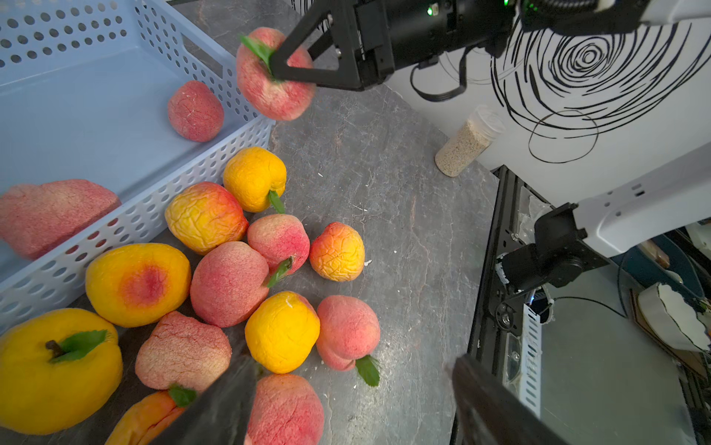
### Which way is the pink peach at pixel (286, 410) from the gripper, left or right?
left

### What's the distance from my viewpoint to the pink peach at pixel (286, 410) in cm? Just the number.
19.0

### In the wrist cam, what up/down offset separates the end effector's pointing axis from the pink peach at pixel (286, 410) in cm?
11.6 down

